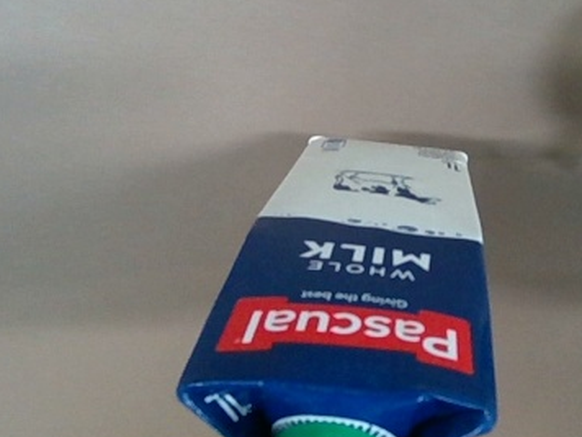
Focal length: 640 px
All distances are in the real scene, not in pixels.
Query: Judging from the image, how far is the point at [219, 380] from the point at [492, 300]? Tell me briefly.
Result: Close to 0.299m.
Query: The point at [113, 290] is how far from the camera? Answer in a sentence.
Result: I'd estimate 0.402m.
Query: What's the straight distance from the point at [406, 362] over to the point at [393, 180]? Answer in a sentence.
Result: My estimate is 0.106m.
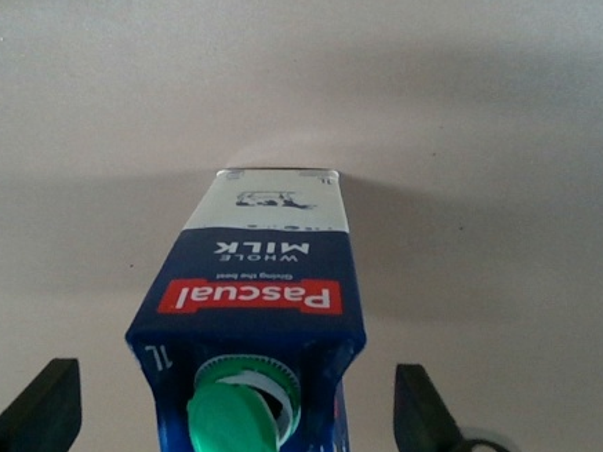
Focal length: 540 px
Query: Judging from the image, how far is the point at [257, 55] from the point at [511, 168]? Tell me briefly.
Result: Close to 0.168m.
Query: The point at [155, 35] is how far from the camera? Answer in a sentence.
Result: I'd estimate 0.302m.
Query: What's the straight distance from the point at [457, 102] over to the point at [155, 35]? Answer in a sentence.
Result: My estimate is 0.182m.
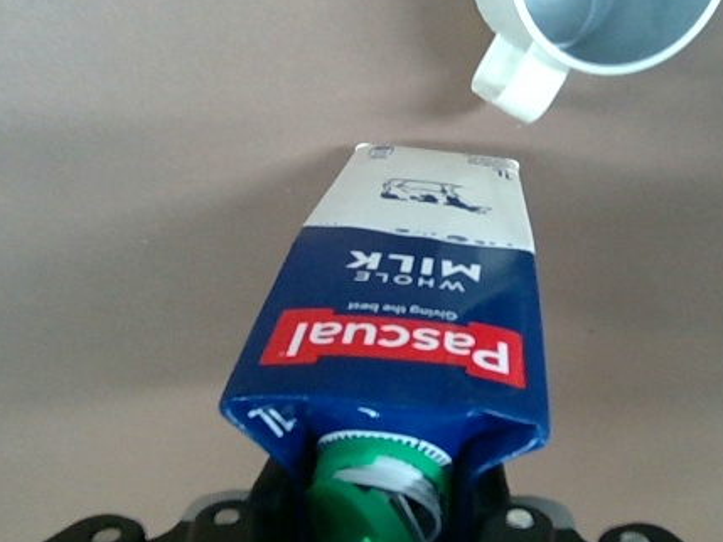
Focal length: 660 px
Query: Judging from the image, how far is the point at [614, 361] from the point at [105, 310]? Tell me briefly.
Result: Close to 0.285m.
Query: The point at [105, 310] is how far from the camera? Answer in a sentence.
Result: I'd estimate 0.362m.
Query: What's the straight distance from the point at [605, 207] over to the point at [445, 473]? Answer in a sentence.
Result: My estimate is 0.251m.
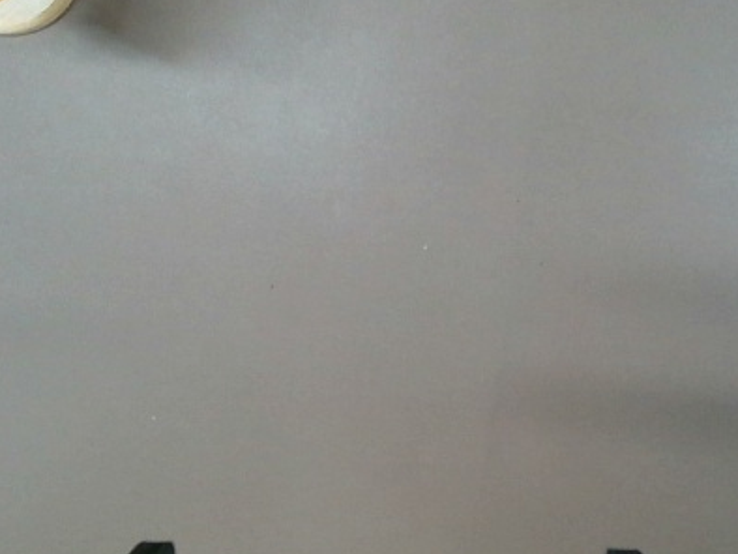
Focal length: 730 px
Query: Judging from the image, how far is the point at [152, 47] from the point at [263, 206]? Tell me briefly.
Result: Close to 0.147m.
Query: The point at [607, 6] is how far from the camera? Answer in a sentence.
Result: I'd estimate 0.531m.
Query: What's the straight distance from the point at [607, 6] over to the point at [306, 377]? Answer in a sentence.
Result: My estimate is 0.370m.
